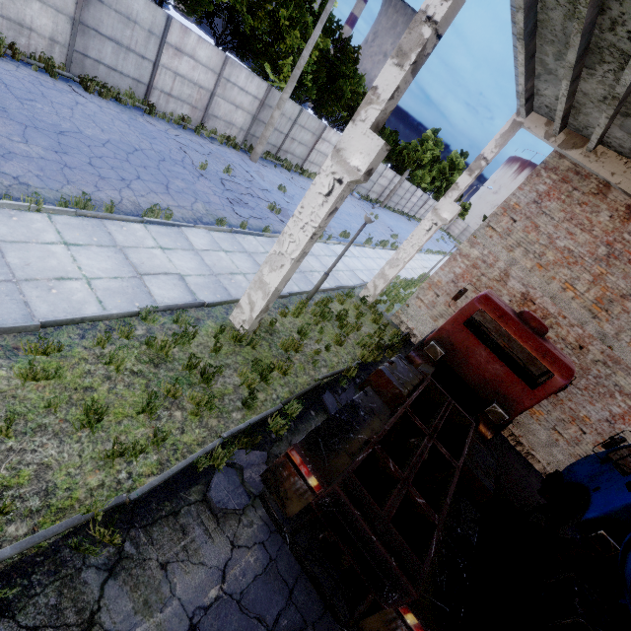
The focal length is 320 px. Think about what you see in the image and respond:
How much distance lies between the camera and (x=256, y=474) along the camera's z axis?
16.8ft

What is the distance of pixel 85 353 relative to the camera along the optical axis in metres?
4.96

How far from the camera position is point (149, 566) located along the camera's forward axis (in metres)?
3.64

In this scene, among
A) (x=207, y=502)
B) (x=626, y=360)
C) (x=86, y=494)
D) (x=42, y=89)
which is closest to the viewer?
(x=86, y=494)

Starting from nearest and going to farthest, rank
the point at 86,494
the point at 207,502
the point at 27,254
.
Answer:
the point at 86,494 → the point at 207,502 → the point at 27,254

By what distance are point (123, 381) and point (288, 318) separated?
15.3 feet

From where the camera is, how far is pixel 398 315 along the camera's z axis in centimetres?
1323

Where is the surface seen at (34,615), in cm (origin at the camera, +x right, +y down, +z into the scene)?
(-263, 281, 295)

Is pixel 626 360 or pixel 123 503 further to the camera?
pixel 626 360

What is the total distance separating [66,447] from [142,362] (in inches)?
66.0

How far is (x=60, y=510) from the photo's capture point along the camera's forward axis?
3553mm

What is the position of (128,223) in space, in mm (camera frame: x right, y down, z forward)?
(-4682, -2310, 7906)

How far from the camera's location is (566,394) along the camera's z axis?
10430 mm

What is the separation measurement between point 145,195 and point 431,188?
53.8 meters

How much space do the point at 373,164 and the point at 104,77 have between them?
568 inches

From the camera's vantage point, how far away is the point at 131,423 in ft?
15.2

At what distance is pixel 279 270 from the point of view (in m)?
6.49

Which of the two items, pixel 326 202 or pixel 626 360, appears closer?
pixel 326 202

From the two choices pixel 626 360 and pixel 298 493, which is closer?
pixel 298 493

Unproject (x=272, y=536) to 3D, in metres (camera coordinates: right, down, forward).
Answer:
(-0.63, 3.24, 4.62)

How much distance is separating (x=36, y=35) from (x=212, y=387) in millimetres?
14502

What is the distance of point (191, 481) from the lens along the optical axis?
4.53m

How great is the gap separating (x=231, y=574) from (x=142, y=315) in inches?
173
